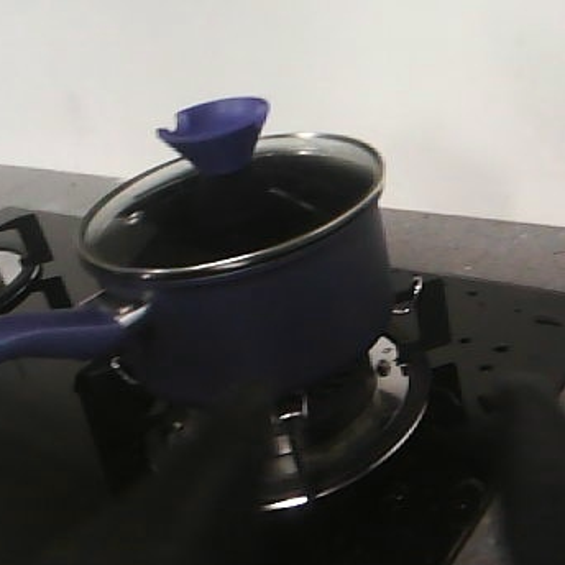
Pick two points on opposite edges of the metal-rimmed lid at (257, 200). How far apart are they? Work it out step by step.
Real size ≈ 16.3 cm
Opposite edges: (80, 247), (383, 168)
Size in the image = sqrt((383 - 80)^2 + (247 - 168)^2) = 313 px
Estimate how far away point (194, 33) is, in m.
0.78
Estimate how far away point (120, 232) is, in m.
0.42
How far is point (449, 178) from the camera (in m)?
0.70
